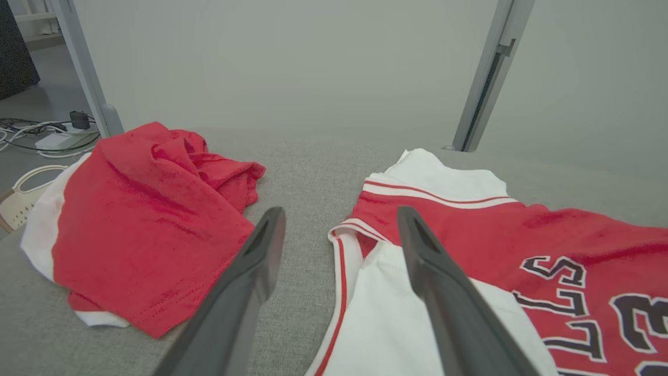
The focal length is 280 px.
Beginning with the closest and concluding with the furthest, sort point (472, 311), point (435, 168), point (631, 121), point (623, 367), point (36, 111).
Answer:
point (472, 311), point (623, 367), point (435, 168), point (631, 121), point (36, 111)

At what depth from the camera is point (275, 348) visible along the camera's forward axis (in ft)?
0.563

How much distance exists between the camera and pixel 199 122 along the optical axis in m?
0.835

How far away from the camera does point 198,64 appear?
741mm

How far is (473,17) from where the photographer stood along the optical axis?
23.04 inches

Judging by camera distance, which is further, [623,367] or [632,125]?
[632,125]

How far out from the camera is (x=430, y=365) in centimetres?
15.9

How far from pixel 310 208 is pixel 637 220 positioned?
370 millimetres

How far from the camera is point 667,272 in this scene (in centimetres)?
21.6

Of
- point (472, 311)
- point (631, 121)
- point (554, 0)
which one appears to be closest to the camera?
point (472, 311)

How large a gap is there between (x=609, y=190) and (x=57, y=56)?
3115 mm

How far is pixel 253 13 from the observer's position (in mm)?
654

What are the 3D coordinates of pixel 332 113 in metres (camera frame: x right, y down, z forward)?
(-0.002, -0.197, 0.755)

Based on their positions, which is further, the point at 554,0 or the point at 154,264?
the point at 554,0

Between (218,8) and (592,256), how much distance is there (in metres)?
0.803

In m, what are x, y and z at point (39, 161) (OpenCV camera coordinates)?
(-1.072, -0.096, 1.038)

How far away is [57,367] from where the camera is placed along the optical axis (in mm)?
160

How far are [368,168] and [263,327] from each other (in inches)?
8.94

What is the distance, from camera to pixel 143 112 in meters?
0.847

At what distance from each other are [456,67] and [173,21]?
2.230 feet

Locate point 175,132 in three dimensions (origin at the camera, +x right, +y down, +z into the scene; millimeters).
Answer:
(-168, -59, 310)

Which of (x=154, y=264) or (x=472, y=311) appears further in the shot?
(x=154, y=264)

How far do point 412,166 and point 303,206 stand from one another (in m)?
0.149
